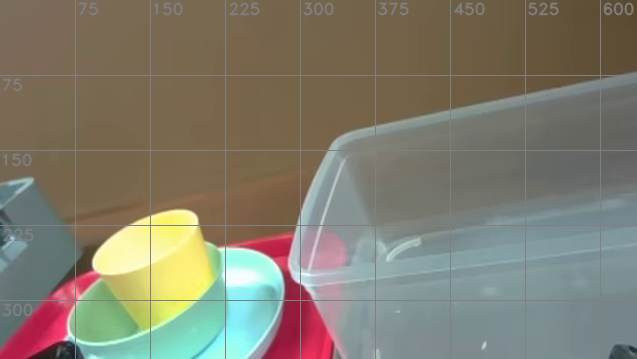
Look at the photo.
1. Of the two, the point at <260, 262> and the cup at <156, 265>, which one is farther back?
The point at <260, 262>.
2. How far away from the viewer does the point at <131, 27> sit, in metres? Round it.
0.60 metres.
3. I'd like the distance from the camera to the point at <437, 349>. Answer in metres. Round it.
0.29 metres.
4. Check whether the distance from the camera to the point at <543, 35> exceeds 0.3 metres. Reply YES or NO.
YES.
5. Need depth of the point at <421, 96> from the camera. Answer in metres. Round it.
0.59 metres.
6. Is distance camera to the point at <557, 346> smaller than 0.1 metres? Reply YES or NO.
NO.
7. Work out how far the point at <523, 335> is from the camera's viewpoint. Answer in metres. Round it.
0.28 metres.
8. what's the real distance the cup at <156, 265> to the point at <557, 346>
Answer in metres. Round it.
0.25 metres.
